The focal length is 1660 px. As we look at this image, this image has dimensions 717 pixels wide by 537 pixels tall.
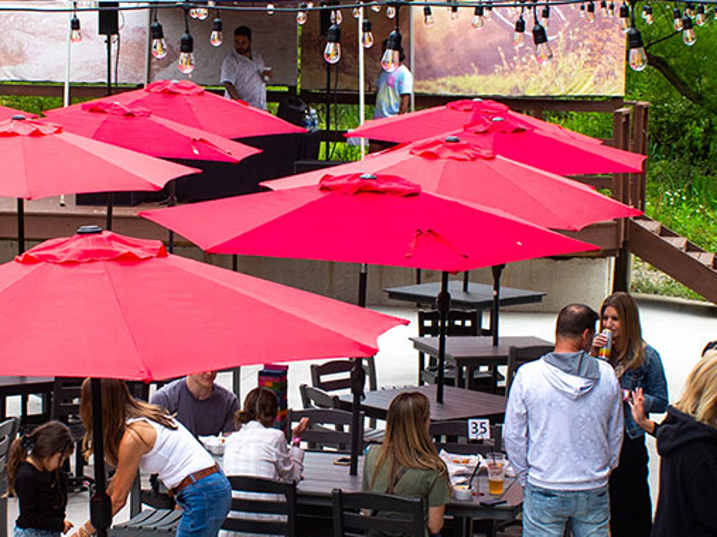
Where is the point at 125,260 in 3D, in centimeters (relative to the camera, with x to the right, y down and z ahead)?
(-88, -3, 624)

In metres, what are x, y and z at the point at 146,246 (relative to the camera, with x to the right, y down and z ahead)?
(-0.83, -0.08, 6.46)

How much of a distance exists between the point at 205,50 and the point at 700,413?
1531 centimetres

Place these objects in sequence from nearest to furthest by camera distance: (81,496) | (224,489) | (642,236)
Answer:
(224,489), (81,496), (642,236)

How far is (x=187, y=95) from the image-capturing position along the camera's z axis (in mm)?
16217

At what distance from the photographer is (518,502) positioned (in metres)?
9.12

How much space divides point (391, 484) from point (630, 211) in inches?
121

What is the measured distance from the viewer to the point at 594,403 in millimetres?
8376

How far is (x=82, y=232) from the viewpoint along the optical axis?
6.60 m

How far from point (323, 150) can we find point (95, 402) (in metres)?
15.6

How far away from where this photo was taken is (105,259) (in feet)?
20.4

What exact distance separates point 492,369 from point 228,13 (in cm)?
994

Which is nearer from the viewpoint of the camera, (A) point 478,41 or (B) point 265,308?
(B) point 265,308

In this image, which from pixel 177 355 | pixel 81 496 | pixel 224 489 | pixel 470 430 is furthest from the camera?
pixel 81 496

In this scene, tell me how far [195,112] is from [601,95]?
25.9ft

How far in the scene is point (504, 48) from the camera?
72.9 ft

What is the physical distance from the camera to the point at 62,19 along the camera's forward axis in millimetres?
22576

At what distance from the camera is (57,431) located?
312 inches

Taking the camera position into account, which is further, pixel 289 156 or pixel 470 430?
pixel 289 156

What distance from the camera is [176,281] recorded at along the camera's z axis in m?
6.18

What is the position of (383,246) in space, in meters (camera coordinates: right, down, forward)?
(0.14, -0.12, 9.12)

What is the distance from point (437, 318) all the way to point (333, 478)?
12.2 feet

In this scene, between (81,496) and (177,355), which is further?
(81,496)
